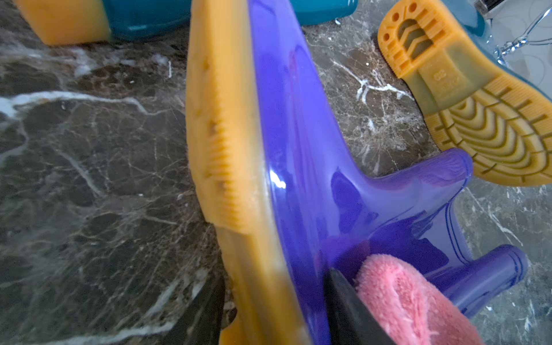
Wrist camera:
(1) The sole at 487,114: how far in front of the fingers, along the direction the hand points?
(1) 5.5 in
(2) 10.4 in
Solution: 1
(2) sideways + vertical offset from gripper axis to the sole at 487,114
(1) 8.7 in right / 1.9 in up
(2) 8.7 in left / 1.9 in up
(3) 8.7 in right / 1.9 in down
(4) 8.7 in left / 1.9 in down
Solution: 1
